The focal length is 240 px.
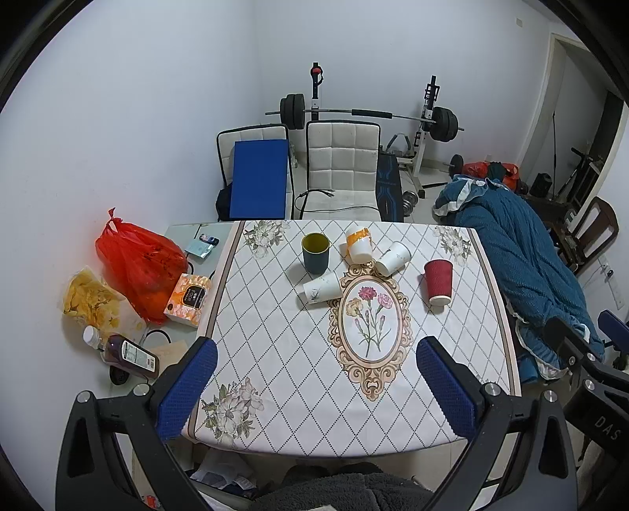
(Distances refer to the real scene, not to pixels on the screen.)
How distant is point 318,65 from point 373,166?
47.98 inches

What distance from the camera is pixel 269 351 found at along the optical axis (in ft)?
1.813

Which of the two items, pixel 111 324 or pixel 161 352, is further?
pixel 161 352

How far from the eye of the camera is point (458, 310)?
0.595 m

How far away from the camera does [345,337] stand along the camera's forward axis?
22.45 inches

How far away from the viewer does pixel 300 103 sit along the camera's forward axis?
1.606 m

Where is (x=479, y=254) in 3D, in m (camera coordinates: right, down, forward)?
(0.574, -0.043, 0.709)

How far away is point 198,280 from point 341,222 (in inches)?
19.29

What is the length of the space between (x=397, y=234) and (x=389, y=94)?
1791mm

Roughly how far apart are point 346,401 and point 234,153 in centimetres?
123.0

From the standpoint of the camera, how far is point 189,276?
0.623 metres

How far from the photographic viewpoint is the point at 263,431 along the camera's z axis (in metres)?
0.436

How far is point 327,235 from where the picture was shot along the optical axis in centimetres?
76.8

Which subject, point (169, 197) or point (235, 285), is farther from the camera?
point (169, 197)

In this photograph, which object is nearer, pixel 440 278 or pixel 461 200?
pixel 440 278

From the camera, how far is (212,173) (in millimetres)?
1156

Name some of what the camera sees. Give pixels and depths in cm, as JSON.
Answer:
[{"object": "orange-and-white cup", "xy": [359, 243], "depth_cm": 65.8}, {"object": "diamond-patterned floral cloth", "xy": [276, 346], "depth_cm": 56.0}]

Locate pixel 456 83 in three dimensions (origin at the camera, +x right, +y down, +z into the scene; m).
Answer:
(1.311, -1.714, 1.471)
